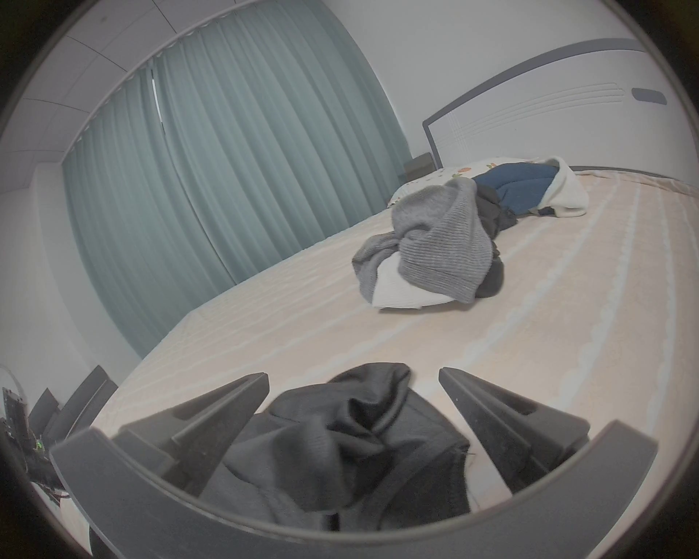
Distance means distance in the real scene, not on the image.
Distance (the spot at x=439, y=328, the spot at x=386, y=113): 1712 mm
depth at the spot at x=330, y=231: 1378 mm
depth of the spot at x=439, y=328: 173 mm
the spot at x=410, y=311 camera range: 214 mm
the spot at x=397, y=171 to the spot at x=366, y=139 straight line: 361 mm
